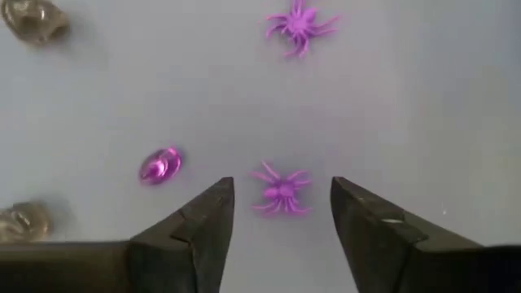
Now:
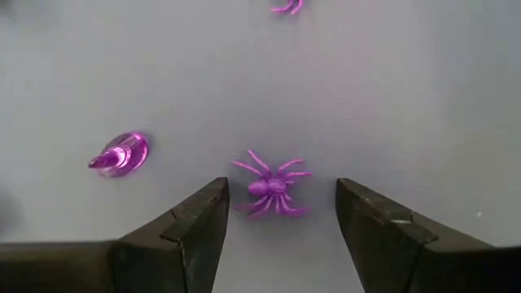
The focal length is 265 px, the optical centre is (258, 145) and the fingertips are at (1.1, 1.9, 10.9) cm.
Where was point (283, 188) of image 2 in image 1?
[291, 193]
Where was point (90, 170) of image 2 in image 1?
[135, 179]
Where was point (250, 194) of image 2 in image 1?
[264, 197]
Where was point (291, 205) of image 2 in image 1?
[297, 206]
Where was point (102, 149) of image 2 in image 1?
[143, 161]
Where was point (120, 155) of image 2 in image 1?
[160, 167]
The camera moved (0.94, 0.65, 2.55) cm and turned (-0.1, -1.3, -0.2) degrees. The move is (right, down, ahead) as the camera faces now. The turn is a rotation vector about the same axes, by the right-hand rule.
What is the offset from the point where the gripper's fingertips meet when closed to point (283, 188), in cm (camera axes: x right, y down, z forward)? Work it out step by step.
Match in image 1: (291, 193)
Lens distortion: small
Without the rotation = (291, 193) rotated by (0.1, 1.3, 0.2) degrees = (297, 193)
Shift in x = 297 - 283 = 14 px
Pixels from centre = 297 - 258 = 39 px
Depth = (focal length · move right - pixels from centre · move ahead) / shift = (265 · 0.94 - 39 · 2.55) / 14 = (249.1 - 99.45) / 14 = 149.65 / 14 = 10.7 cm
Right of the camera = (x - centre x) · depth / focal length = (283 - 258) · 10.7 / 265 = 1.0 cm
Down from the camera = (y - centre y) · depth / focal length = (188 - 145) · 10.7 / 265 = 1.7 cm
Offset = (right, down, depth) - fingertips = (1.0, 1.7, 10.7) - (1.1, 1.9, 10.9) = (-0.1, -0.2, -0.2) cm
Between the fingers? yes
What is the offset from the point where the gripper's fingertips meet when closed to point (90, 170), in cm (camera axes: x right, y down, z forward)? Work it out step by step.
Match in image 1: (135, 179)
Lens distortion: small
Without the rotation = (135, 179) rotated by (0.1, 1.3, 0.2) degrees = (142, 178)
Shift in x = 142 - 90 = 52 px
Pixels from centre = 142 - 258 = -116 px
Depth = (focal length · move right - pixels from centre · move ahead) / shift = (265 · 0.94 - (-116) · 2.55) / 52 = (249.1 - (-295.8)) / 52 = 544.9 / 52 = 10.5 cm
Right of the camera = (x - centre x) · depth / focal length = (90 - 258) · 10.5 / 265 = -6.7 cm
Down from the camera = (y - centre y) · depth / focal length = (170 - 145) · 10.5 / 265 = 1.0 cm
Offset = (right, down, depth) - fingertips = (-6.7, 1.0, 10.5) - (1.1, 1.9, 10.9) = (-7.8, -0.9, -0.4) cm
Between the fingers? no
